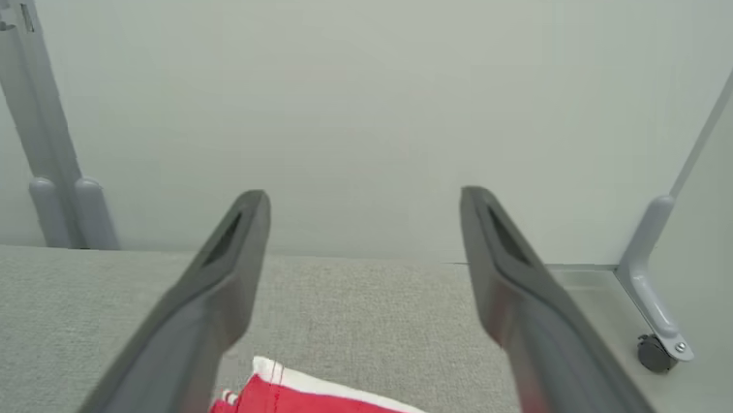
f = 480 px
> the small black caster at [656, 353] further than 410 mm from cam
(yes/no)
Yes.
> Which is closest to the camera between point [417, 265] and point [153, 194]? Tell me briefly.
Point [417, 265], I think.
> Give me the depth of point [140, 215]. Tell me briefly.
Approximately 772 mm.
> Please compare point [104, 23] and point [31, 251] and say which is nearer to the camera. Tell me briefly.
Point [31, 251] is in front.
